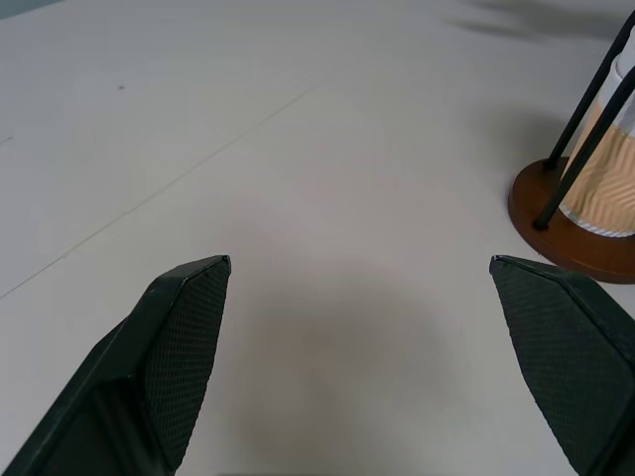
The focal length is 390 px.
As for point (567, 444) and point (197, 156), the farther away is point (197, 156).
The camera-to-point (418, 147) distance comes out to 29.3 centimetres.
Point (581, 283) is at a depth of 7.4 centimetres.
